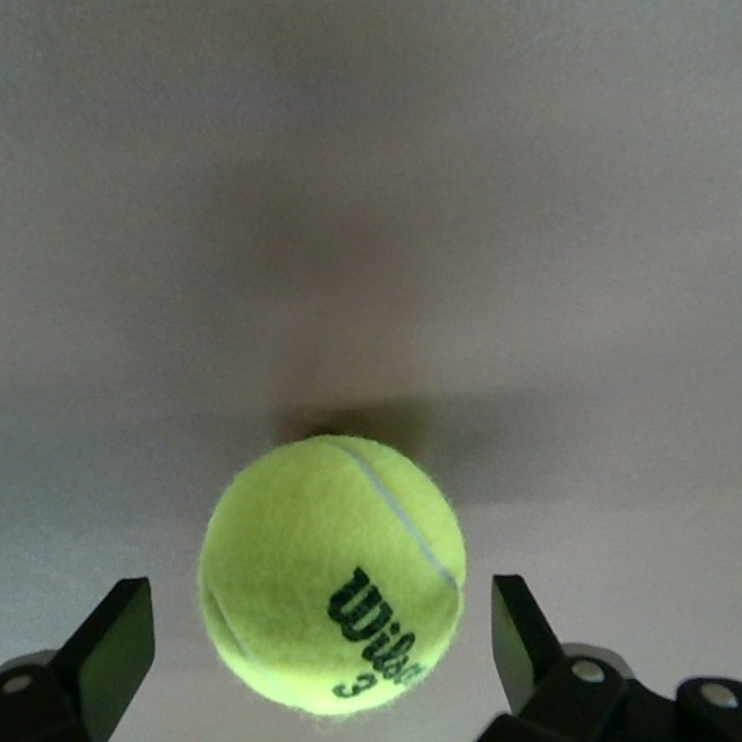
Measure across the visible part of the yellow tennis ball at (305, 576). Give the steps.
Actual size ≈ 6.3 cm
Edges: (198, 576), (465, 576)
Apparent size = 465 − 198 = 267 px
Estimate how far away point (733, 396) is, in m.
0.17
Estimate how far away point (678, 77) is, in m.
0.12
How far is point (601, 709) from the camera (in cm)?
9.5
